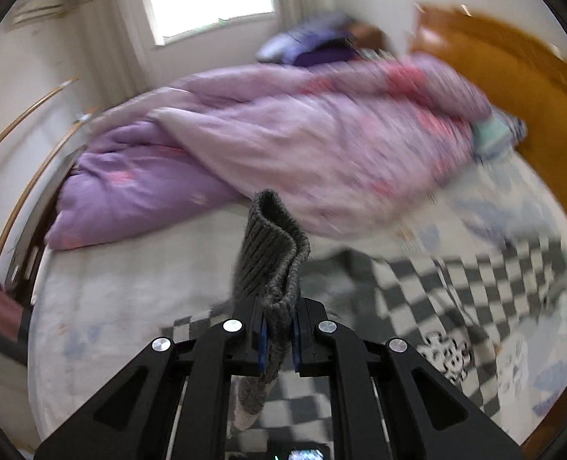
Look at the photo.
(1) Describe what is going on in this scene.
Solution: A black gripper is holding up a piece of grey fabric above a bed with a pale sheet. A dark and light patterned garment is spread on the bed, and a bunched purple and pink floral cover lies behind it.
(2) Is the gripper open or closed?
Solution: Closed, pinching some fabric.
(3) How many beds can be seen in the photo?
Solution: There is one bed.
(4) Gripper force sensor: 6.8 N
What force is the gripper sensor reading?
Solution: 6.8 N
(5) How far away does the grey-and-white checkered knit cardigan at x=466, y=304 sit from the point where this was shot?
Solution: 13.7 inches
